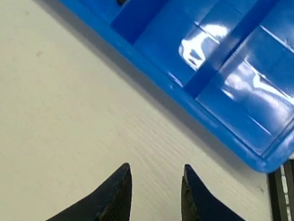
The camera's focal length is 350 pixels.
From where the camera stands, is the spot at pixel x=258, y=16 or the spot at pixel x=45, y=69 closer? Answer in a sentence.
I'd say the spot at pixel x=258, y=16.

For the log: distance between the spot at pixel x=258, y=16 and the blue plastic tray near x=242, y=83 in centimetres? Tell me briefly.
Around 5.9 cm.

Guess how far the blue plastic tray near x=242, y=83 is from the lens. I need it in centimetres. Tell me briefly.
31.6 cm.

